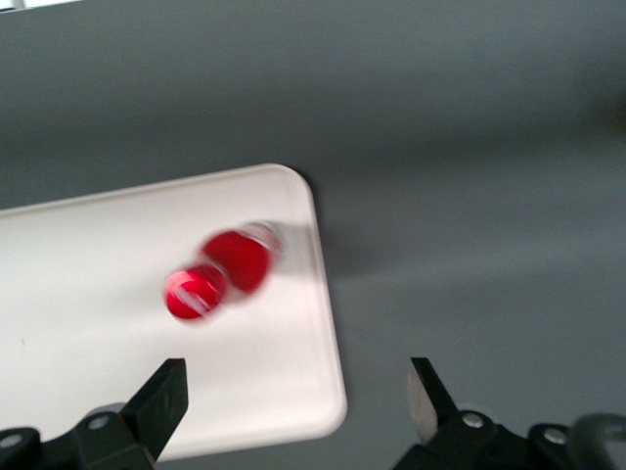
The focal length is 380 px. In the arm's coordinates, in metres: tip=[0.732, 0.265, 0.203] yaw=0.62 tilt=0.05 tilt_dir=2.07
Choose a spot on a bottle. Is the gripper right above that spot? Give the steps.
Bottle: pixel (225, 269)
Where the gripper would land: (307, 274)
Error right in the image ≈ -0.047 m
Error up in the image ≈ 0.027 m
Image right, in the arm's axes = (cos(yaw), sin(yaw)) = (cos(0.62), sin(0.62)) = (0.814, 0.581)
Image up, in the arm's axes = (-sin(yaw), cos(yaw)) = (-0.581, 0.814)
Move = error right × image right + error up × image up = -0.047 × (0.814, 0.581) + 0.027 × (-0.581, 0.814) = (-0.054, -0.005) m
Goal = tip + move = (0.732, 0.265) + (-0.054, -0.005) = (0.678, 0.260) m
Length of the move = √((-0.054)² + (-0.005)²) = 0.054 m
Lined up (within 0.02 m)? 0.054 ≥ 0.02, so no
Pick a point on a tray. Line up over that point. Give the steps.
Tray: pixel (88, 324)
Where the gripper would land: (307, 274)
Error right in the image ≈ -0.218 m
Error up in the image ≈ -0.046 m
Image right, in the arm's axes = (cos(yaw), sin(yaw)) = (cos(0.62), sin(0.62)) = (0.814, 0.581)
Image up, in the arm's axes = (-sin(yaw), cos(yaw)) = (-0.581, 0.814)
Move = error right × image right + error up × image up = -0.218 × (0.814, 0.581) + (-0.046) × (-0.581, 0.814) = (-0.151, -0.164) m
Goal = tip + move = (0.732, 0.265) + (-0.151, -0.164) = (0.581, 0.101) m
Length of the move = √((-0.151)² + (-0.164)²) = 0.223 m
Lined up before the move (within 0.02 m)? 0.223 ≥ 0.02, so no
